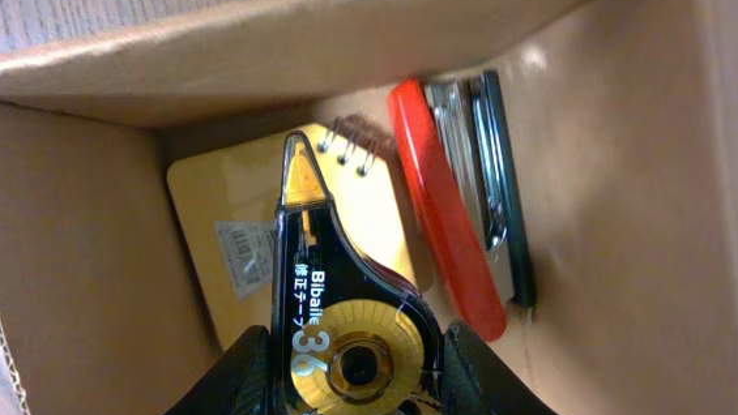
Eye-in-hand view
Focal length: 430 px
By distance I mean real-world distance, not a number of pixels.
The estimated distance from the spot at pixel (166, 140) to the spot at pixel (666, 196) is 159 millimetres.
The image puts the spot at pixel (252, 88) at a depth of 121 millimetres.
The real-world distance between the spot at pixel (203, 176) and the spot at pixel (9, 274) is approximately 78 millimetres.
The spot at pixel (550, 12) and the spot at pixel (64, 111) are 125 millimetres apart.
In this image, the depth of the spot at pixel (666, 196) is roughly 95 millimetres.
